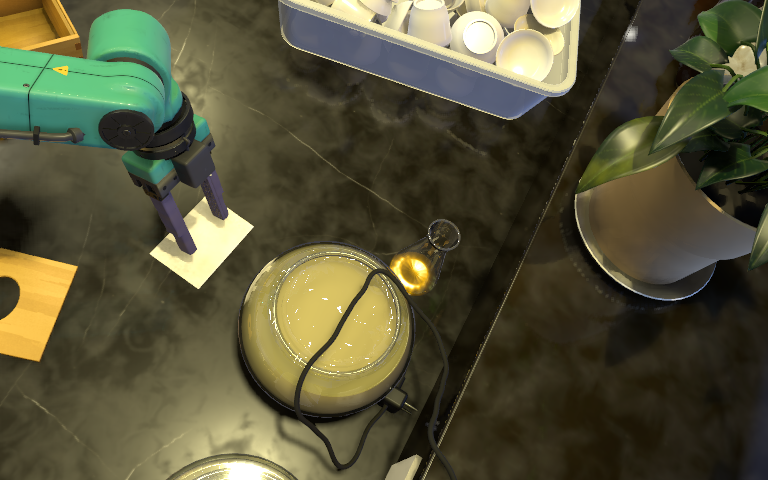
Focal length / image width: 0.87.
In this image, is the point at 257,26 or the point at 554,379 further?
the point at 257,26

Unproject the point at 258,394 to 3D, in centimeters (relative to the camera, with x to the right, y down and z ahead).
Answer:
(-13.6, 16.7, 72.5)

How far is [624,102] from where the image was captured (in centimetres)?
84.4

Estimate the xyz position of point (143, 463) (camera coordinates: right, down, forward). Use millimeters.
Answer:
(-240, 223, 667)

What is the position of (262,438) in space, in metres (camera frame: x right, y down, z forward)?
(-0.128, 0.210, 0.707)

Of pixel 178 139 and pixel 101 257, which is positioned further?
pixel 101 257

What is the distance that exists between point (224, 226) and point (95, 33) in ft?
0.967

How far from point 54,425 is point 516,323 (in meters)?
0.468

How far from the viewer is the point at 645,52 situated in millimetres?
895

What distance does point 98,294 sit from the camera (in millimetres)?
724

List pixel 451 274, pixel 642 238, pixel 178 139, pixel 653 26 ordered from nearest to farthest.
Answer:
pixel 178 139, pixel 642 238, pixel 451 274, pixel 653 26

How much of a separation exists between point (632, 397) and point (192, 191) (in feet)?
1.779

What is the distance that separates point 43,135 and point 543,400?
49.0cm

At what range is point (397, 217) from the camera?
86.6 centimetres

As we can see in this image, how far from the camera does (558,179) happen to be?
30.10 inches

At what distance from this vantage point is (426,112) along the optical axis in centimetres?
95.2

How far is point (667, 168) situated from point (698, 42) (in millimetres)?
112

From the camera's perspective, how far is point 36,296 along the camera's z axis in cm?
70.1

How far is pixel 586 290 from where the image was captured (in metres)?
0.709

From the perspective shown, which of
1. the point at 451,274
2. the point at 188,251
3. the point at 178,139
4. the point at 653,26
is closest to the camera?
the point at 178,139

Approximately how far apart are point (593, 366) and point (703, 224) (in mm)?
177

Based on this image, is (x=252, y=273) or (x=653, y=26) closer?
(x=252, y=273)

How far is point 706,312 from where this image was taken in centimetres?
73.9
